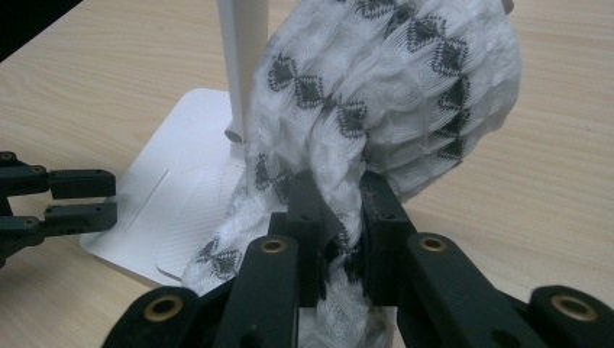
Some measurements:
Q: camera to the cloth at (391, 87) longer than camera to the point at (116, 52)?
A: no
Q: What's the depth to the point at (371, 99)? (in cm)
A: roughly 7.9 cm
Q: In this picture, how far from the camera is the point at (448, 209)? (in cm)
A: roughly 21.7 cm
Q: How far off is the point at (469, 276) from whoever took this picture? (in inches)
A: roughly 2.3 in
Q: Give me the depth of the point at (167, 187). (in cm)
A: roughly 24.6 cm
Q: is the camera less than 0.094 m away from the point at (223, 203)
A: no
